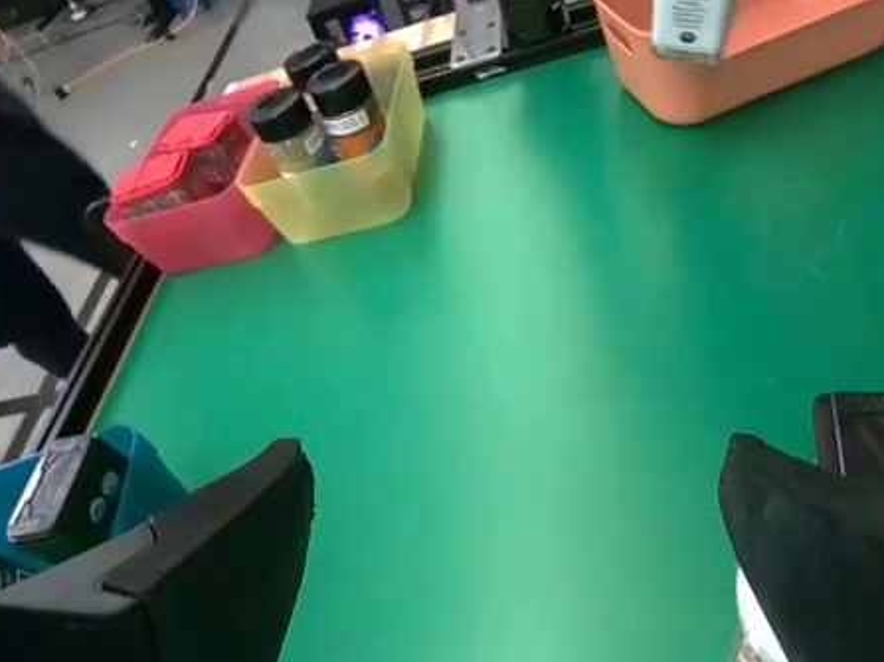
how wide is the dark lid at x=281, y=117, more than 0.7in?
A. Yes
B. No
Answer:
A. Yes
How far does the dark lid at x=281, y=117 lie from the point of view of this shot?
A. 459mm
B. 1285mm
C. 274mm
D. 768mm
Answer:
A. 459mm
